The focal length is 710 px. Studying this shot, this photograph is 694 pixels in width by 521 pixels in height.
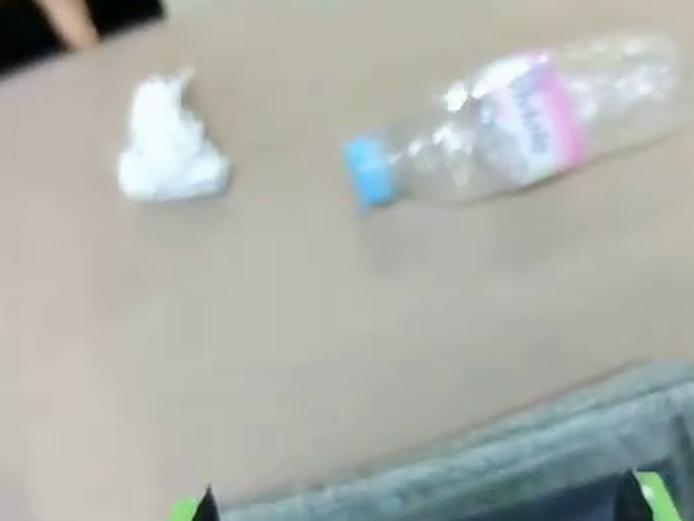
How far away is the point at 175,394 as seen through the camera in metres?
0.355

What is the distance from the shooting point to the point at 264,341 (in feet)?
1.163

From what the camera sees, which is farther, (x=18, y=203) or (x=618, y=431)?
(x=18, y=203)

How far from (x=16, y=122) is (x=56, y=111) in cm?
2.8

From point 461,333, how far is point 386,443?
64 mm

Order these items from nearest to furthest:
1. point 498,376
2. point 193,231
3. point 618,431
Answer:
point 618,431, point 498,376, point 193,231

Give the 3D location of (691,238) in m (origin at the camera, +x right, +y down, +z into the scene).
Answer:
(0.173, -0.013, 0.336)

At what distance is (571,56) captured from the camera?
0.319 meters

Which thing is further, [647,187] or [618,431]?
[647,187]

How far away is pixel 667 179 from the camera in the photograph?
0.344m

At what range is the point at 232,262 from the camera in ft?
1.199

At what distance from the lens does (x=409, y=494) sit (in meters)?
0.267

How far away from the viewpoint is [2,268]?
385mm

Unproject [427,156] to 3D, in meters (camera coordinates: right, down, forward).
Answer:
(0.036, -0.048, 0.327)

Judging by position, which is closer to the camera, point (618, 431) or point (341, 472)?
point (618, 431)

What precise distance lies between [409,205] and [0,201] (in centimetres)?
23.9

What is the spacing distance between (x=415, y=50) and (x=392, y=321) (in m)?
0.147

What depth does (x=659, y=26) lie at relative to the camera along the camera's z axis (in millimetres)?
363

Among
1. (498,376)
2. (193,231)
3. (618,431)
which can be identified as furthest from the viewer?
(193,231)

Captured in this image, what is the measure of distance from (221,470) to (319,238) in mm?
126

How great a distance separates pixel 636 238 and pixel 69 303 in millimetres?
298

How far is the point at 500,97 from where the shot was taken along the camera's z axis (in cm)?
31.6

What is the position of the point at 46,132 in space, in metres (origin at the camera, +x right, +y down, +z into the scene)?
(-0.178, -0.078, 0.399)
